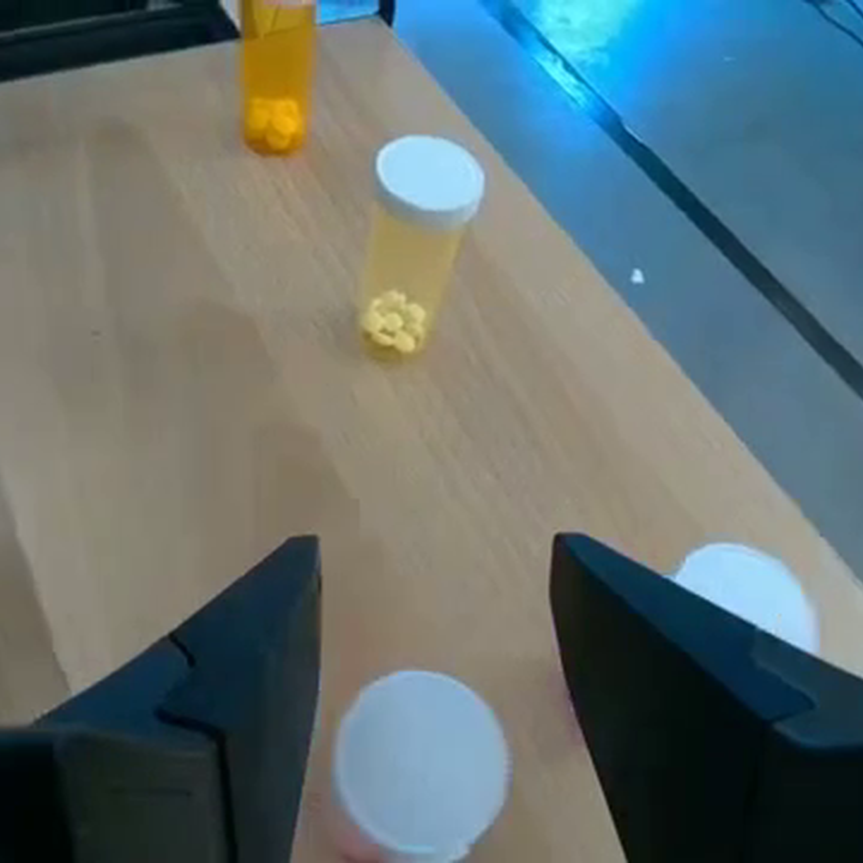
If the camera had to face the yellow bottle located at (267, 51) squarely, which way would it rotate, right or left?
Left.

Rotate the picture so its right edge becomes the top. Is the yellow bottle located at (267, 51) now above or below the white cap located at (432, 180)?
Below.

